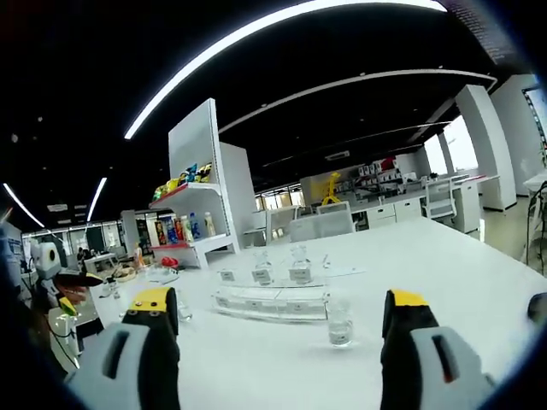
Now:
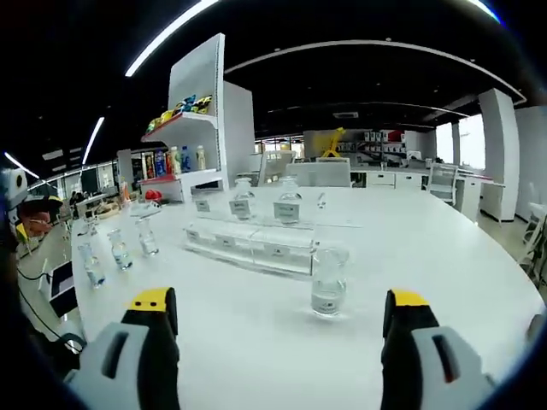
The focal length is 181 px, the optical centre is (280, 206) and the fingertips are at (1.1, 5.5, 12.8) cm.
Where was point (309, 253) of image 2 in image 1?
[323, 303]
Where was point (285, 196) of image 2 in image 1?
[297, 263]
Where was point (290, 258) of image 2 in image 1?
[308, 309]
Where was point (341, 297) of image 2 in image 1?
[350, 331]
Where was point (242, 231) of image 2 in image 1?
[266, 294]
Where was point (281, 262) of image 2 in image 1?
[302, 314]
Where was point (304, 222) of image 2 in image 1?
[316, 280]
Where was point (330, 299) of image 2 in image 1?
[342, 333]
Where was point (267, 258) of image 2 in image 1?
[290, 312]
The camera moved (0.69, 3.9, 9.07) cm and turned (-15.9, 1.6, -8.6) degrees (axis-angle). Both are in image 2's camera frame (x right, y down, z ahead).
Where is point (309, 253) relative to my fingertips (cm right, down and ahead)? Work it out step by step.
In image 1: (323, 303)
Lens distortion: too large to triangulate
Estimated depth ~ 29.8 cm
Right of the camera ~ 4.9 cm
Down from the camera ~ 8.0 cm
Offset = (right, down, depth) - fingertips = (4.9, 8.0, 29.8) - (1.1, 5.5, 12.8) = (3.8, 2.5, 17.0) cm
Would closing now pinch that exact spot? no
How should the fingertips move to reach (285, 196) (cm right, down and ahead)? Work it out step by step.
In image 1: (297, 263)
Lens distortion: too large to triangulate
Estimated depth ~ 34.7 cm
Right of the camera = (x - centre x) * depth / focal length = (285 - 280) * 34.7 / 181 = 1.0 cm
Down from the camera = (y - centre y) * depth / focal length = (196 - 206) * 34.7 / 181 = -1.9 cm
Offset = (right, down, depth) - fingertips = (1.0, -1.9, 34.7) - (1.1, 5.5, 12.8) = (-0.1, -7.4, 21.9) cm
Would closing now pinch that exact spot? no
